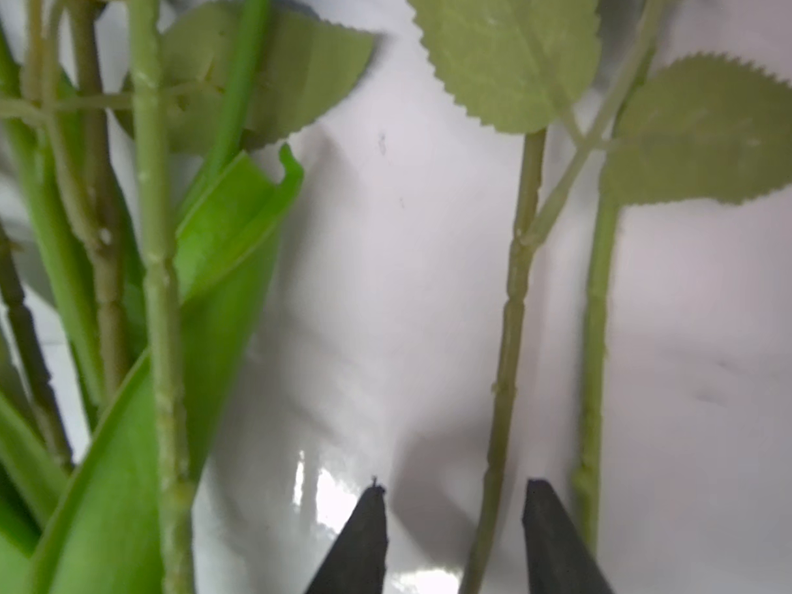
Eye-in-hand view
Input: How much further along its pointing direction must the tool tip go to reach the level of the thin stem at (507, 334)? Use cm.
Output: 2
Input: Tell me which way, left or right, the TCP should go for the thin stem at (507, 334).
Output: right
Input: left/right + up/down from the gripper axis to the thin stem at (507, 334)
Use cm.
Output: 1 to the right, 3 up
